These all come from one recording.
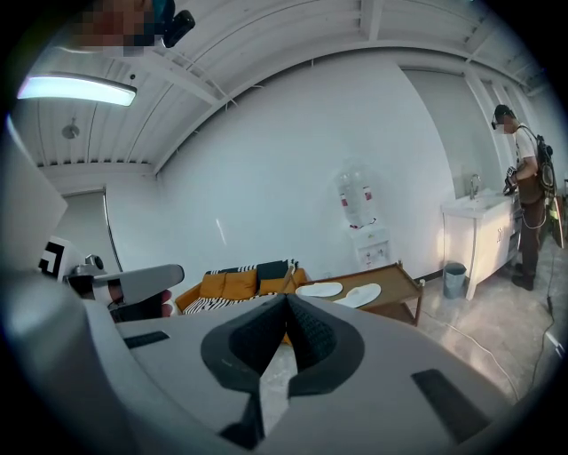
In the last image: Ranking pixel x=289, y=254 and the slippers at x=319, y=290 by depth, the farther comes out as pixel x=289, y=254.
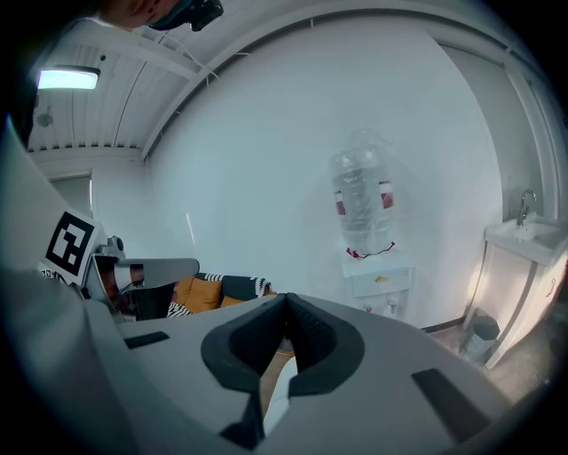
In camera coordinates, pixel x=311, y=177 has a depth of 0.76m.
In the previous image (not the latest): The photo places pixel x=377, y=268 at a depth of 0.71m.
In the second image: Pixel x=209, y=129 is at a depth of 1.00m.
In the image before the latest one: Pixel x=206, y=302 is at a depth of 1.44m.
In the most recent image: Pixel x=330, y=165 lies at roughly 0.55m from the camera.
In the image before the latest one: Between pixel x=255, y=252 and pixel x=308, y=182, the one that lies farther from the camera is pixel x=255, y=252.
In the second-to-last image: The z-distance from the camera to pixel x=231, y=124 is 1.40m.
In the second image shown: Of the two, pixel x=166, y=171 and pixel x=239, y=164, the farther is pixel x=166, y=171.
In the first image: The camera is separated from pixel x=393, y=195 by 1.03m.
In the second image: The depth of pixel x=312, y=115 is 0.67m.
